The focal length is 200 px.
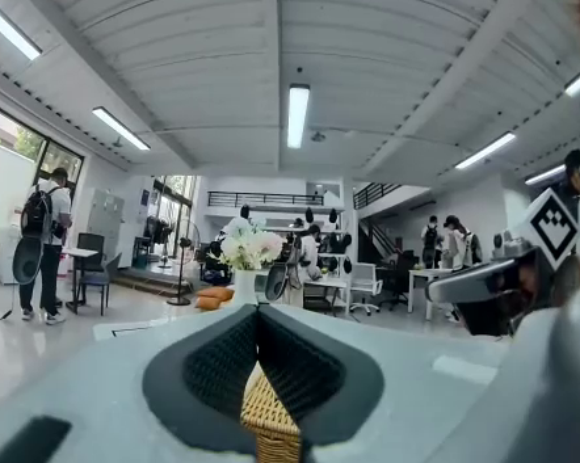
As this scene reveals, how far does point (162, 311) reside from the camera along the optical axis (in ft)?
7.971

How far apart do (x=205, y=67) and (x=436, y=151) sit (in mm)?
4067

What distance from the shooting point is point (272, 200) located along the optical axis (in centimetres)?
514.0

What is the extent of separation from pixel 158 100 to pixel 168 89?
0.306 m

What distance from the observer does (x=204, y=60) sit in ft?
4.849

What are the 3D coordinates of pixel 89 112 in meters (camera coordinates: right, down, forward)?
(-3.143, -1.860, 1.827)

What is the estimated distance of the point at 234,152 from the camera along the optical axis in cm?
358.7

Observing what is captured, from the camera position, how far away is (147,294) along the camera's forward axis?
301.0 centimetres

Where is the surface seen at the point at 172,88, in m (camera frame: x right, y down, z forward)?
(-1.409, -1.767, 1.793)

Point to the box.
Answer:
(274, 437)

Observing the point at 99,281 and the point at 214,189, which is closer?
the point at 99,281

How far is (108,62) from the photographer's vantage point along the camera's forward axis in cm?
114.2

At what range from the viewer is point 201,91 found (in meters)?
1.921

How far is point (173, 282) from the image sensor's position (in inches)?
135.69

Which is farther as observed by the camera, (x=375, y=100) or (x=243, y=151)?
(x=243, y=151)

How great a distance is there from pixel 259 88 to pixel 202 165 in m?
2.604

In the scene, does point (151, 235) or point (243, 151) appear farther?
point (151, 235)

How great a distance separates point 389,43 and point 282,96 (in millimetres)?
1338
